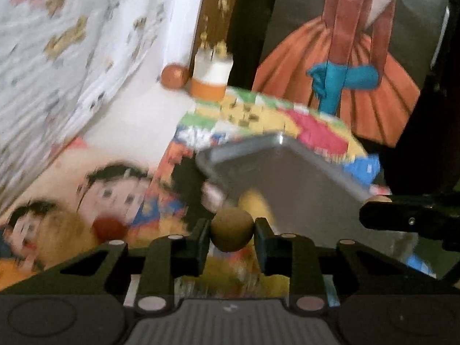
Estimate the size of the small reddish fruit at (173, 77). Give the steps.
Physical size ≈ 6.4 cm
Edge pixels: (170, 90), (177, 63)
Size in pixels = √((177 - 170)² + (90 - 63)²) = 28 px
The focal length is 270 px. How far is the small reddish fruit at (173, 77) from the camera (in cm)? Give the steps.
Distance from the camera = focal length · physical size / size in pixels = 270 · 6.4 / 28 = 61.7 cm
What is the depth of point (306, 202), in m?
0.350
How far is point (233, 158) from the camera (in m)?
0.405
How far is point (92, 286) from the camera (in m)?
0.061
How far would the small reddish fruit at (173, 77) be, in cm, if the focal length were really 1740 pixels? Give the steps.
Distance from the camera = focal length · physical size / size in pixels = 1740 · 6.4 / 28 = 397.7 cm
